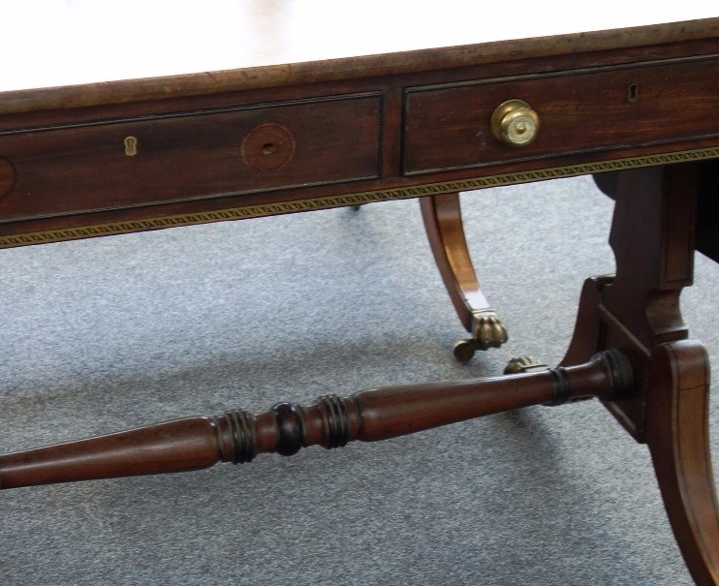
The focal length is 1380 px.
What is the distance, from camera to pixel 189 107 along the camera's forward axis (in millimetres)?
1333

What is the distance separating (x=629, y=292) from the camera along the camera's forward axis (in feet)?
6.53

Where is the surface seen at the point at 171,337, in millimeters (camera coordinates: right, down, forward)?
(-353, 84, 2577)

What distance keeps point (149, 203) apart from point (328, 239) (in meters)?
1.62

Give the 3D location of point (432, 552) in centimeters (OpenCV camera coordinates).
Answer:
(11, 38, 201)

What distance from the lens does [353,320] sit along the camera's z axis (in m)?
2.64

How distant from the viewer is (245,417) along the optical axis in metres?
1.85

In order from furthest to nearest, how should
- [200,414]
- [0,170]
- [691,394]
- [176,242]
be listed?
1. [176,242]
2. [200,414]
3. [691,394]
4. [0,170]

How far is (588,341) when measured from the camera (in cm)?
213

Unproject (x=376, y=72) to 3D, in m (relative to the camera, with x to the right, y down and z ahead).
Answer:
(0.02, -0.22, 1.36)

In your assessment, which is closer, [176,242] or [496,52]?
[496,52]

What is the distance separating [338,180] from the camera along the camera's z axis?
1427 mm

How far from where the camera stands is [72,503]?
212 centimetres

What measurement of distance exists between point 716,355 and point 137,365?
1057mm

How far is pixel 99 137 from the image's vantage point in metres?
1.32

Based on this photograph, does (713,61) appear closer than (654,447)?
Yes

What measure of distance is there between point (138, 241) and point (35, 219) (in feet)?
5.36

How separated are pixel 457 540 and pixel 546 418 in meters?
0.38

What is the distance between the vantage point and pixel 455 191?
4.75 feet

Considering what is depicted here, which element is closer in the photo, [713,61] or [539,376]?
[713,61]

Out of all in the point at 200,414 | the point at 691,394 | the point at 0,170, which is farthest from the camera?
the point at 200,414

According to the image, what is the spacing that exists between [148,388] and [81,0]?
3.39 ft

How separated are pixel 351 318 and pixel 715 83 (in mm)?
1245
